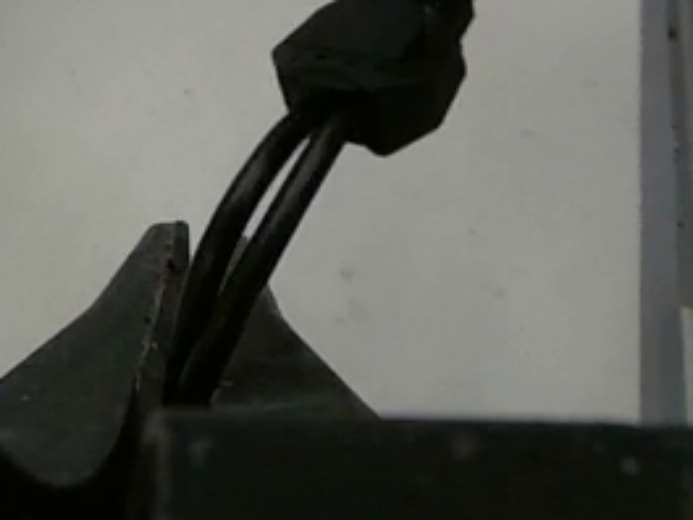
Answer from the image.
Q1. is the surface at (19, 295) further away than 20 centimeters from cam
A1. yep

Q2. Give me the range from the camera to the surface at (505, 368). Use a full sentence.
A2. The camera is separated from the surface at (505, 368) by 35.7 centimeters.

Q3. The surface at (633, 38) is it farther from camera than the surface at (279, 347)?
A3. yep

